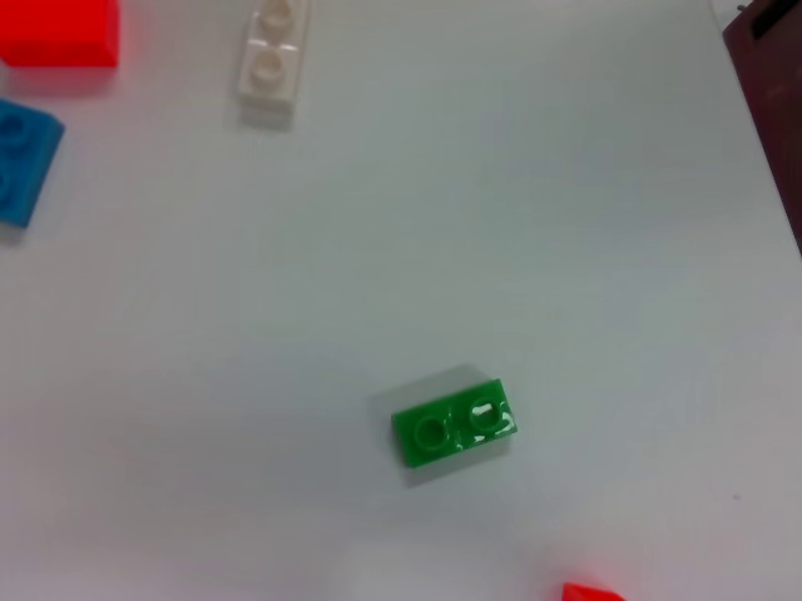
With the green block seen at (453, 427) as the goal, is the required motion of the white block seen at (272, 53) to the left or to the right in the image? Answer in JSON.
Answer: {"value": "right"}
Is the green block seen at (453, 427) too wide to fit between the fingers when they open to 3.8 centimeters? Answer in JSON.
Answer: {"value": false}
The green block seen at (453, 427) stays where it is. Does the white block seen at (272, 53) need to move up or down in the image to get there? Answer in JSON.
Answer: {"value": "down"}
